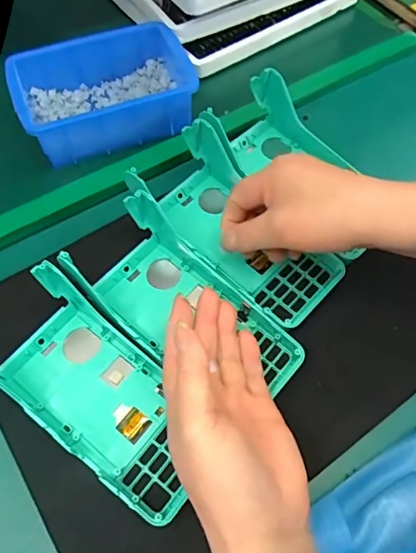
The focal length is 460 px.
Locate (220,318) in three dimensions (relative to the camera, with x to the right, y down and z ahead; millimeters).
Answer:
(8, 28, 308)

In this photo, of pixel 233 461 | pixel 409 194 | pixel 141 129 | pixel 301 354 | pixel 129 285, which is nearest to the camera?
pixel 233 461

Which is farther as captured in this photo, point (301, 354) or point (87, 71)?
point (87, 71)

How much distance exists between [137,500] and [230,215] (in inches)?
7.76

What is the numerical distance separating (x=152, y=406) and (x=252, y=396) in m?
0.07

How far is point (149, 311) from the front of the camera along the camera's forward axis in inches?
13.71

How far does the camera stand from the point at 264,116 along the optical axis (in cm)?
42.6

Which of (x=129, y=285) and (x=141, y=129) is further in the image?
(x=141, y=129)

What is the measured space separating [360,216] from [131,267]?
178mm

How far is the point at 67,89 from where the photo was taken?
1.430 feet

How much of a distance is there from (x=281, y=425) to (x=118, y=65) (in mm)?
358

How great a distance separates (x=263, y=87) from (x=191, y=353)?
26.9cm

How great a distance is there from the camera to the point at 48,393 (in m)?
0.32

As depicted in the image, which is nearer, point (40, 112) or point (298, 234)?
point (298, 234)

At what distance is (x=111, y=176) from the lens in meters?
0.41

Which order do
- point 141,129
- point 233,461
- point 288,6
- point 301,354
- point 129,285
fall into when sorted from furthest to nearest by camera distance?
point 288,6 > point 141,129 > point 129,285 > point 301,354 > point 233,461

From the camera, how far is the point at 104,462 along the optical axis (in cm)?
29.9

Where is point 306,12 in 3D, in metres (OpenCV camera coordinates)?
(0.104, -0.277, 0.482)

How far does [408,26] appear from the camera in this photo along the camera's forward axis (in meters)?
0.52

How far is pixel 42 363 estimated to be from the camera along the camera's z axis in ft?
1.08

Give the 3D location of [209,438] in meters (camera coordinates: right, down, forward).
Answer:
(0.001, 0.079, 0.226)

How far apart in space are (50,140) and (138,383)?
209 mm

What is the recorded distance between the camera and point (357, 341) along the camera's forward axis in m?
0.34
